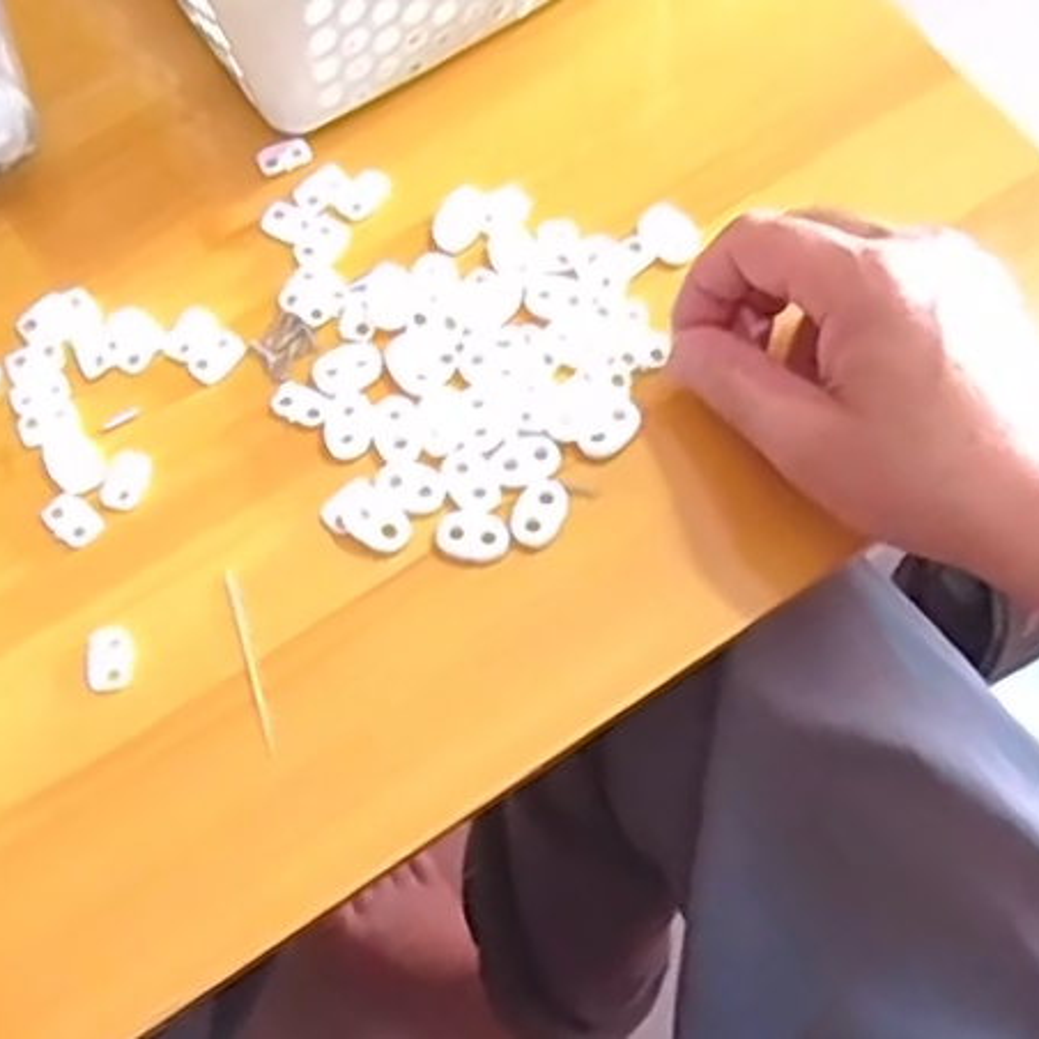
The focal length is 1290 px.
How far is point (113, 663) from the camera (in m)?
0.401
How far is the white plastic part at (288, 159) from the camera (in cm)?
46.6
